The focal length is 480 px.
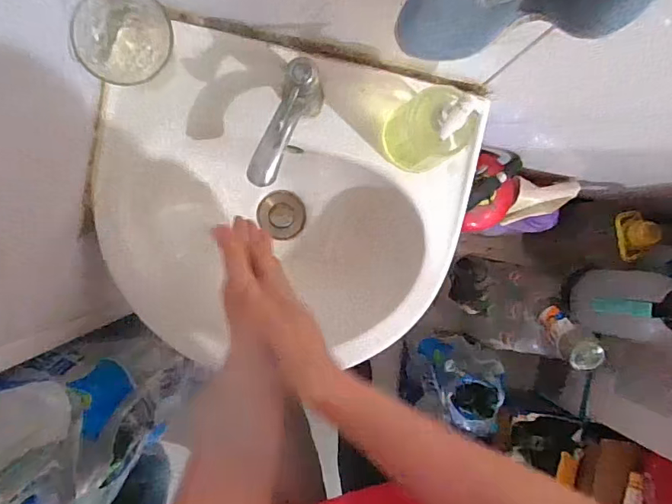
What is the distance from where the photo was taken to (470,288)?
1.142 metres

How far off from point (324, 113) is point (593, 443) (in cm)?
98.8

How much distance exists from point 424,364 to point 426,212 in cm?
66.8

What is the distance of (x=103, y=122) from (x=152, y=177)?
0.252ft

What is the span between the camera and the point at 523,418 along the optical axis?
1135 mm

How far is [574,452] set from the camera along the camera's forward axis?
109.2 cm

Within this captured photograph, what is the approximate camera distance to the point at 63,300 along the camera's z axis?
503 millimetres

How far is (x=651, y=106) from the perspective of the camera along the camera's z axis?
699 millimetres

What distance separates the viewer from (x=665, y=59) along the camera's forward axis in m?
0.658

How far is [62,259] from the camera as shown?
1.596 ft

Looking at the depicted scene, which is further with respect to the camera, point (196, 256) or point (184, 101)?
point (196, 256)

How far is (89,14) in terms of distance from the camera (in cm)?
43.9

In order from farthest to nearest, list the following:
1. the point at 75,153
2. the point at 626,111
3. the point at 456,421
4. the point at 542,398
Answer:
the point at 542,398 → the point at 456,421 → the point at 626,111 → the point at 75,153

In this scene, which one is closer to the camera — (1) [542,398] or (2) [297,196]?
(2) [297,196]

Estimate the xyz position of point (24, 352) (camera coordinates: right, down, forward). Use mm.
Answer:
(-285, 92, 443)

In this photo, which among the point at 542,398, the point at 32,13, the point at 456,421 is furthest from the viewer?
the point at 542,398

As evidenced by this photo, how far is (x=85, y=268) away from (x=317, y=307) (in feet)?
0.961

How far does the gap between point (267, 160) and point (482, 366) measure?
80.7cm

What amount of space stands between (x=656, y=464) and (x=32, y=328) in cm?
112.7

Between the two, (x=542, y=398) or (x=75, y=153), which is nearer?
(x=75, y=153)

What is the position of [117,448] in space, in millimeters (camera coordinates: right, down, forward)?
(-247, 222, 549)

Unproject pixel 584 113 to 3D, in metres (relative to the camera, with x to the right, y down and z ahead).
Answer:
(0.400, -0.224, 0.779)

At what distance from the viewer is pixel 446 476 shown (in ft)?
1.277
